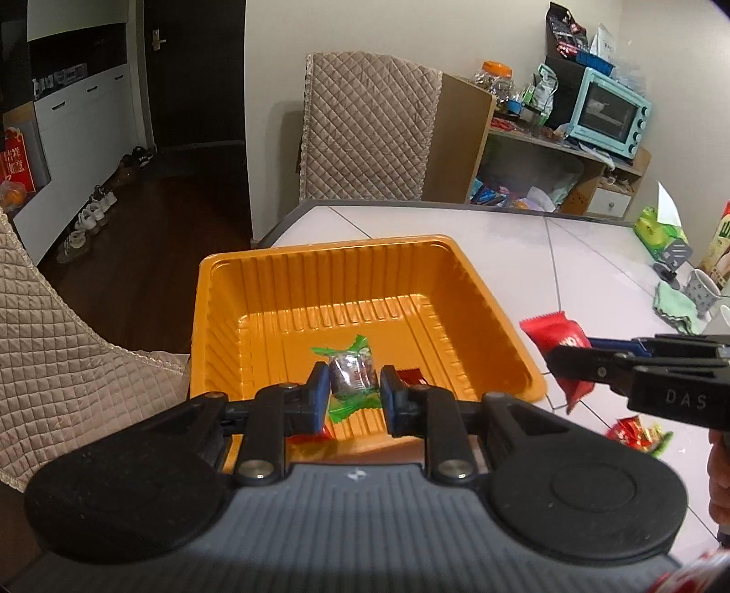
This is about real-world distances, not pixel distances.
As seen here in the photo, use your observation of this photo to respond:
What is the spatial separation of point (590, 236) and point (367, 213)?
48.4 cm

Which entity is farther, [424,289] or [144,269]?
[144,269]

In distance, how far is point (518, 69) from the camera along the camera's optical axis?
107.6cm

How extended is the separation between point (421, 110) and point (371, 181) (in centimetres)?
30.7

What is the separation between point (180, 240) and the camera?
163.7 cm

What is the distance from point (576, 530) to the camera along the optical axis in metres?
0.04

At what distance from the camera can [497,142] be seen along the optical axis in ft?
4.32

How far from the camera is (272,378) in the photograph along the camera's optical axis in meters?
0.30

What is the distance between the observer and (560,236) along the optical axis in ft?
1.86

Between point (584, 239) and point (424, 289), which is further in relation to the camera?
point (584, 239)

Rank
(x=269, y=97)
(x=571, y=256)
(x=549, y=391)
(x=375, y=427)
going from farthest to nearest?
(x=269, y=97), (x=571, y=256), (x=549, y=391), (x=375, y=427)

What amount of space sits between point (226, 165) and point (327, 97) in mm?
1654

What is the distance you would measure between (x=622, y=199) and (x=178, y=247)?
2.16 metres

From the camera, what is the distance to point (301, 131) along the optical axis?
1.22 metres

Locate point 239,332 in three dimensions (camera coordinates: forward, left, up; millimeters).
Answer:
(336, 120, -46)

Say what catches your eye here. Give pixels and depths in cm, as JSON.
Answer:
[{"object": "quilted beige chair", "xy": [369, 127], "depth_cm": 102.3}, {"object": "mint toaster oven", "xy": [609, 111], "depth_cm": 95.6}, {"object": "white table", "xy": [583, 255], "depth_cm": 53.2}, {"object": "cluttered wooden shelf", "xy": [539, 141], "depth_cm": 92.2}]

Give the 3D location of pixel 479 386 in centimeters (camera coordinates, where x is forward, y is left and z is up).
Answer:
(30.7, -12.0, -9.6)

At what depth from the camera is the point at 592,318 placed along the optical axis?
0.41 m
